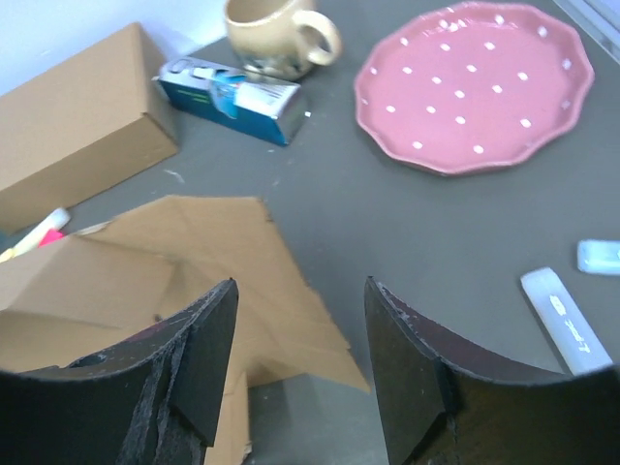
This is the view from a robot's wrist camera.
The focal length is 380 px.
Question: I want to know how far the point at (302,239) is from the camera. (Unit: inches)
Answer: The point at (302,239) sits about 13.7 inches away.

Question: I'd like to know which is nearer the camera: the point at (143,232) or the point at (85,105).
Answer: The point at (143,232), it seems.

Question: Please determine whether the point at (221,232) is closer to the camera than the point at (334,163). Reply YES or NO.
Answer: YES

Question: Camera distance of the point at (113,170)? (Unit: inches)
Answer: Maybe 17.4 inches.

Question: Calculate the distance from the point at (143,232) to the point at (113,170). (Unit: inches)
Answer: approx 11.5 inches

